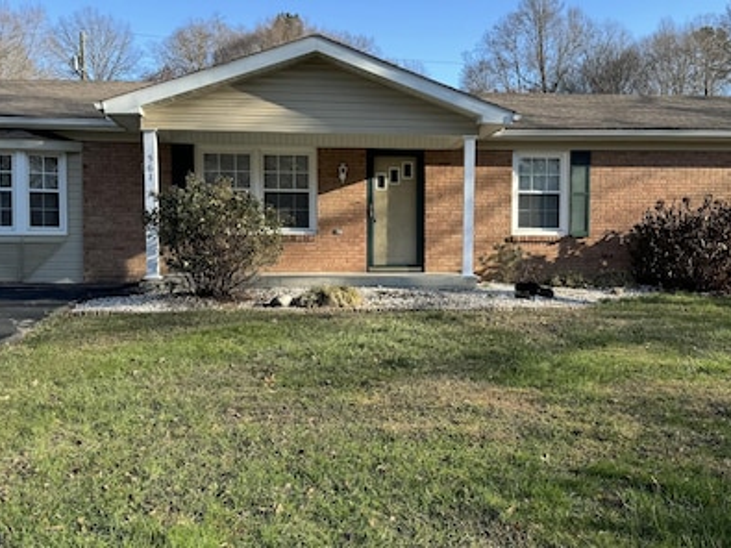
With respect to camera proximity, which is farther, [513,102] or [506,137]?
[513,102]

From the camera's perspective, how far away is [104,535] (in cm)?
317

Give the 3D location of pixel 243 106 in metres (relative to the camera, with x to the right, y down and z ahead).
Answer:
(-1.73, -2.39, 10.98)

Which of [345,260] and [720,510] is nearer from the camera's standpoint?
[720,510]

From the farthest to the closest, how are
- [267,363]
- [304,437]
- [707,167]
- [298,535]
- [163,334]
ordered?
[707,167] → [163,334] → [267,363] → [304,437] → [298,535]

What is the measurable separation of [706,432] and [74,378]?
455cm

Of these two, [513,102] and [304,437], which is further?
[513,102]

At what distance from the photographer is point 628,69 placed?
46207 millimetres

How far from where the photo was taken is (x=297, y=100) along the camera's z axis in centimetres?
1100

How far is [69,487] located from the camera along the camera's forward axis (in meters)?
3.71

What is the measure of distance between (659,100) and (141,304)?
430 inches

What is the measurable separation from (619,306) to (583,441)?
6.03 m

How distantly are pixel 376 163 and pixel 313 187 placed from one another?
116 cm

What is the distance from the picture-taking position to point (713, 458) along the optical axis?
13.5 ft

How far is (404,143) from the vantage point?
1243 cm

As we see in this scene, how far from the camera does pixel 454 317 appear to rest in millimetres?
9017

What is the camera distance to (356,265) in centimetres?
1305

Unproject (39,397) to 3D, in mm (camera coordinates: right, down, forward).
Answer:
(-2262, 857, 5451)

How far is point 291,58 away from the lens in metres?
10.7

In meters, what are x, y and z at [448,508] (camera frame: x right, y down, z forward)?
(0.38, 1.06, 3.43)

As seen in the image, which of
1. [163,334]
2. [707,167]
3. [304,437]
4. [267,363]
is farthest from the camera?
[707,167]

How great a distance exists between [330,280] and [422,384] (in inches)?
246

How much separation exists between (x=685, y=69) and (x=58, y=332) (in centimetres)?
4454
